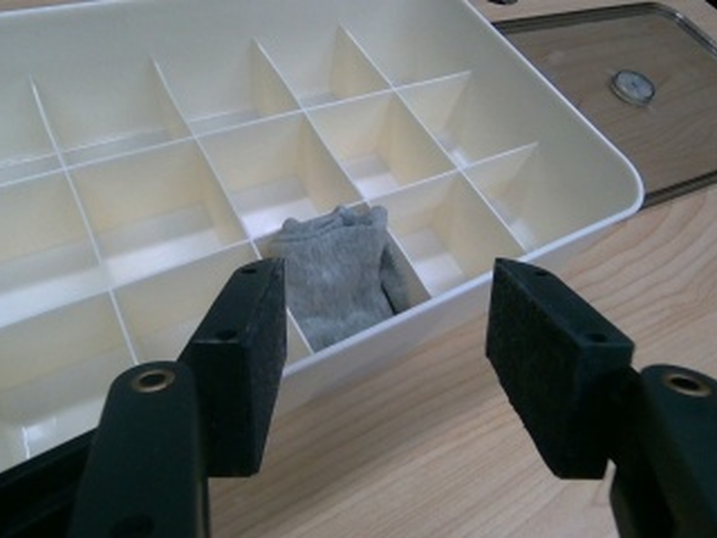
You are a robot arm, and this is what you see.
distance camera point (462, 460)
approx. 22.2 centimetres
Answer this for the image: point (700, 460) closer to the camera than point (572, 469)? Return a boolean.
true
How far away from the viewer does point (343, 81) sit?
approx. 31.4 centimetres
